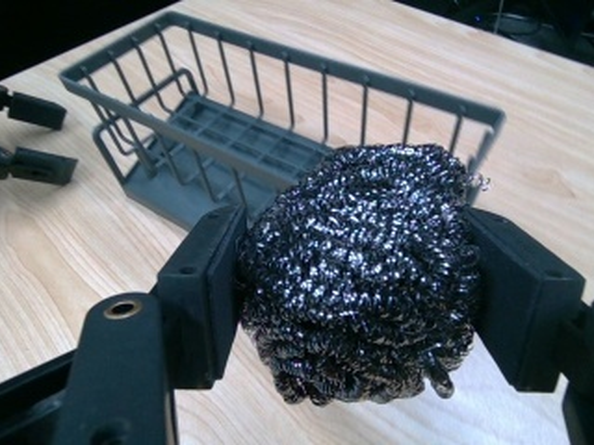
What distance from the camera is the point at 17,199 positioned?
329mm

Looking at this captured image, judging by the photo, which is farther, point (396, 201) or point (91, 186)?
point (91, 186)

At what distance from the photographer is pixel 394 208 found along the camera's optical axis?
0.08 m

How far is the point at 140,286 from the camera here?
266mm

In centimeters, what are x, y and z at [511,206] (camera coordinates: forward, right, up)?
(27.7, 15.2, 1.1)

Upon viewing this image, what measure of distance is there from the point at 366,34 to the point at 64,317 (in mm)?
393

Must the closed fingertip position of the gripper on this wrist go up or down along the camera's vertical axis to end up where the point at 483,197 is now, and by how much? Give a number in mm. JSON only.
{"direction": "up", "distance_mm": 25}

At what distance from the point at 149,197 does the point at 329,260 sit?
24.6 centimetres

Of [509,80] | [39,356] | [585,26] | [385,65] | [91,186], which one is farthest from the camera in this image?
[585,26]

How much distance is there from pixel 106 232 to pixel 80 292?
0.05 metres

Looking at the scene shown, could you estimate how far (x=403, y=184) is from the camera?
0.09 metres

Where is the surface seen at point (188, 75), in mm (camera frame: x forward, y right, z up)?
(316, -84, 114)

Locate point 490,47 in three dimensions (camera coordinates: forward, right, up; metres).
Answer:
(0.404, 0.201, 0.182)

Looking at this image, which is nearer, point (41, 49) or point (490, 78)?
point (490, 78)

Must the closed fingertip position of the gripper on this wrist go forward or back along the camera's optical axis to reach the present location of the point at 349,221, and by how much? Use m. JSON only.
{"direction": "back", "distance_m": 0.030}

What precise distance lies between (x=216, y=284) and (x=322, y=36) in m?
0.43

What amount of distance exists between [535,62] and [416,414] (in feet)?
1.18

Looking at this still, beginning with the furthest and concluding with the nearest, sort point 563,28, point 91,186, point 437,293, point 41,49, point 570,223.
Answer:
point 563,28 → point 41,49 → point 91,186 → point 570,223 → point 437,293

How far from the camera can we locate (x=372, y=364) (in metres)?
0.07

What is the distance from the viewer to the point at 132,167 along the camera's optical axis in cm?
30.5

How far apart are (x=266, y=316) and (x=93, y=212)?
274 mm

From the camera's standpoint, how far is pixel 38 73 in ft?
1.46

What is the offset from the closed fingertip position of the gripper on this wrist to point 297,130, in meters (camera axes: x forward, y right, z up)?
(0.236, -0.014, 0.086)

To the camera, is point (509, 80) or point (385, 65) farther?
point (385, 65)

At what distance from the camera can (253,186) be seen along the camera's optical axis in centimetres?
28.7

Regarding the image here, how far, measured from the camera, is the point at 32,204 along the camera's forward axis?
1.062ft

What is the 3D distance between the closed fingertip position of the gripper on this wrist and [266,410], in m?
0.14
